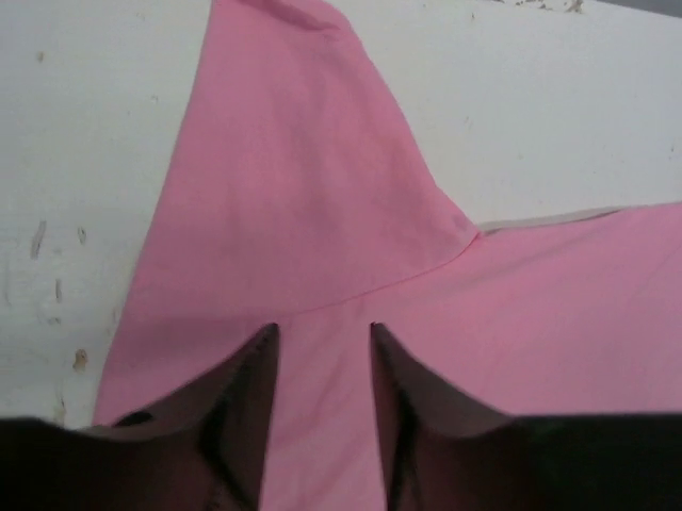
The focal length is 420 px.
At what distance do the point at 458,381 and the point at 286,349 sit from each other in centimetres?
11.8

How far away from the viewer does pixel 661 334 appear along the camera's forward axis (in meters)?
0.354

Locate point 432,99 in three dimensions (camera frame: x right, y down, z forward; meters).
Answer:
(0.052, -0.098, 0.254)

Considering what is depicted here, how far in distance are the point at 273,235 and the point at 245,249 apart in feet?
0.052

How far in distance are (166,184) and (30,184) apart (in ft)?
0.173

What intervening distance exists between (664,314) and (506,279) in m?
0.186

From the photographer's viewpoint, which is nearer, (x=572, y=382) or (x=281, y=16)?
(x=281, y=16)

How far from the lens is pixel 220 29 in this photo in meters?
0.202

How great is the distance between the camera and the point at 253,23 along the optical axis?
0.208 metres

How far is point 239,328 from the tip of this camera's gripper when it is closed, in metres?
0.076

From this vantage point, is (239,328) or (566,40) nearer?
(239,328)

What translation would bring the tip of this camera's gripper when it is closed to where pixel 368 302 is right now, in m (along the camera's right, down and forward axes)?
(0.020, 0.001, 0.089)

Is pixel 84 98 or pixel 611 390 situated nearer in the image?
pixel 84 98

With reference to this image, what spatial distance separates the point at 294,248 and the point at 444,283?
10.0 cm

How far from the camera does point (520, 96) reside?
0.934 feet

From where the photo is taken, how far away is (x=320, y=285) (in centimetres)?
22.5

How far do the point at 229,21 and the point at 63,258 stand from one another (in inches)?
5.35

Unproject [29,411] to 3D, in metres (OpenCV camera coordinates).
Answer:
(-0.134, 0.064, 0.172)

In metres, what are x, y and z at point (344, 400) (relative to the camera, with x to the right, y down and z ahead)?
(-0.002, 0.079, 0.231)

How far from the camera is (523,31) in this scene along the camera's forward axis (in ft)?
0.936

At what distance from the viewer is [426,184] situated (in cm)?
25.3

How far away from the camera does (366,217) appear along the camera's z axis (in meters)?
0.236

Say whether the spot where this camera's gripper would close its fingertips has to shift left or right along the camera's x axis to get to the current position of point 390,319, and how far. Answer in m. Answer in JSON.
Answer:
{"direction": "right", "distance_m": 0.033}

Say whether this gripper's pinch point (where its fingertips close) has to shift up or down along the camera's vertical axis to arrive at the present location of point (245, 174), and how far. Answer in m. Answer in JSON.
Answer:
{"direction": "up", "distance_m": 0.067}

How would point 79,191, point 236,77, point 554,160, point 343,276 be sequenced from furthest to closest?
point 554,160 → point 343,276 → point 236,77 → point 79,191

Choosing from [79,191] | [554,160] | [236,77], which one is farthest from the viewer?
[554,160]

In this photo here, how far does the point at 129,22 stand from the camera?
0.185 metres
